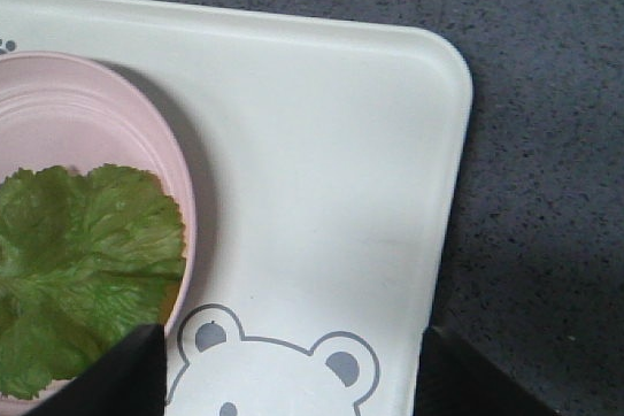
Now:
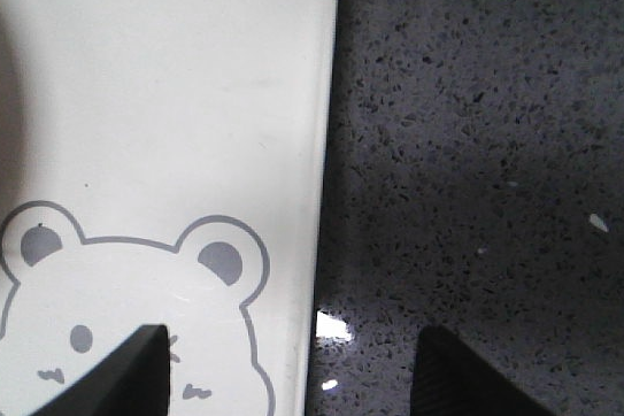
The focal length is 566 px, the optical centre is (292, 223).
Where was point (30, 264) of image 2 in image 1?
[200, 350]
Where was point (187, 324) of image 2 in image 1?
[311, 413]
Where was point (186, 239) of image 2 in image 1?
[319, 346]
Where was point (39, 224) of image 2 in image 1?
[212, 321]
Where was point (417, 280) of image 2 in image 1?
hidden
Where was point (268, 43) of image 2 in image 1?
[397, 215]
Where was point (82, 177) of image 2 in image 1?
[249, 291]
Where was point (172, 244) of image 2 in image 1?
[308, 349]
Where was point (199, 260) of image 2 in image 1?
[326, 364]
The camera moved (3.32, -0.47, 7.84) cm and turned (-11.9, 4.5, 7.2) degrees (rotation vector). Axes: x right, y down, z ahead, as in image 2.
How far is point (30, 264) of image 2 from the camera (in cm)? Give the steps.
Match in image 1: (200, 350)
Lens distortion: small
Corrected for the turn = (200, 350) rotated by (11.9, -4.5, -7.2) degrees = (166, 245)
Parallax in x = 166 − 30 = 136 px
Pixels from centre = 166 − 292 = -126 px
Depth = (focal length × move right − pixels from centre × move ahead) / parallax = (566 × 3.32 − (-126) × 7.84) / 136 = (1879.12 − (-987.84)) / 136 = 2866.96 / 136 = 21.1 cm
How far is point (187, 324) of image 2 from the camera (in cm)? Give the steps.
Match in image 1: (311, 413)
Lens distortion: small
Corrected for the turn = (311, 413) rotated by (11.9, -4.5, -7.2) degrees = (282, 288)
Parallax in x = 282 − 187 = 95 px
Pixels from centre = 282 − 292 = -10 px
Depth = (focal length × move right − pixels from centre × move ahead) / parallax = (566 × 3.32 − (-10) × 7.84) / 95 = (1879.12 − (-78.4)) / 95 = 1957.52 / 95 = 20.6 cm
